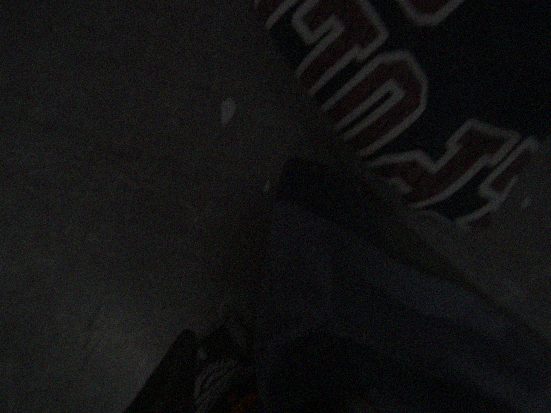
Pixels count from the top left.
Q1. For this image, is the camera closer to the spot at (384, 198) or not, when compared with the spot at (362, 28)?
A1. No.

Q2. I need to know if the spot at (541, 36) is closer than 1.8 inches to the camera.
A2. No.

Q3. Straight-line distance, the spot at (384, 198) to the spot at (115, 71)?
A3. 5.0 inches.

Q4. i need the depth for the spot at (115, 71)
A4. 4.1 inches.

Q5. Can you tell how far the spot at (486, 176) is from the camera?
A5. 3.7 inches.

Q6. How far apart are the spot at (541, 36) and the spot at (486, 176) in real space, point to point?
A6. 2.1 inches.

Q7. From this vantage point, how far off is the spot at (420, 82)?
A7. 3.7 inches.

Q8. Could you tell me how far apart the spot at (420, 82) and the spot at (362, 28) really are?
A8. 1.0 inches.

